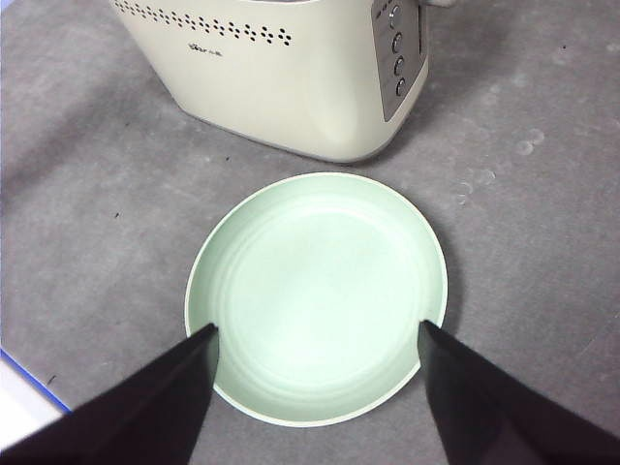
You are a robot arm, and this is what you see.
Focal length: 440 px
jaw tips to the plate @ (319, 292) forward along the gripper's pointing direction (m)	0.204
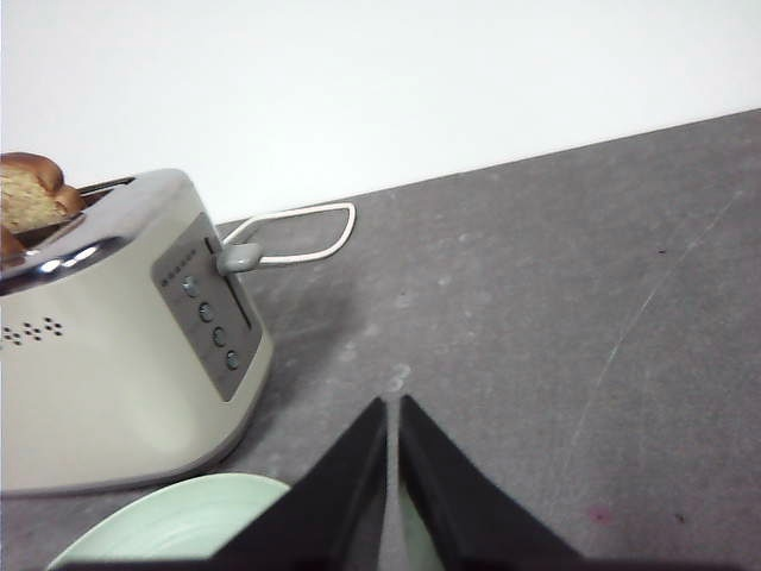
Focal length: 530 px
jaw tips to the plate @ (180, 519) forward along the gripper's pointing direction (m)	0.157
